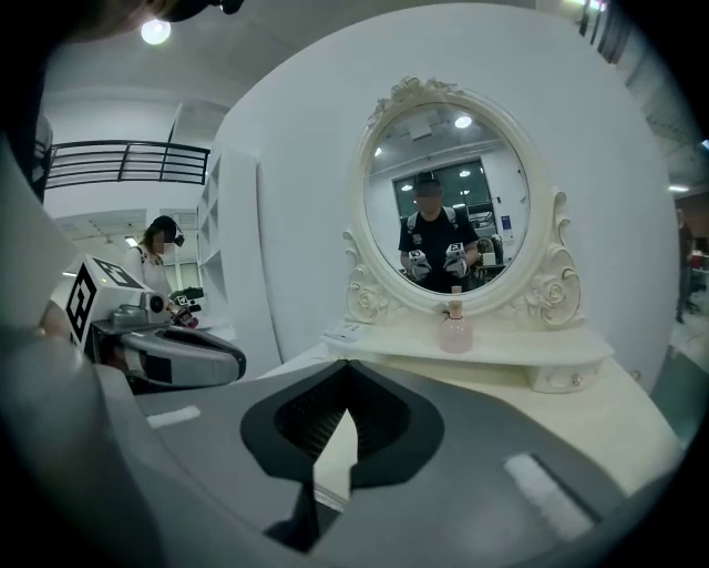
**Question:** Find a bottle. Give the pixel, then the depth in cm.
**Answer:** (452, 330), 32.3 cm

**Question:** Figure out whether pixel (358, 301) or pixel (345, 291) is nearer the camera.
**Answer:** pixel (358, 301)

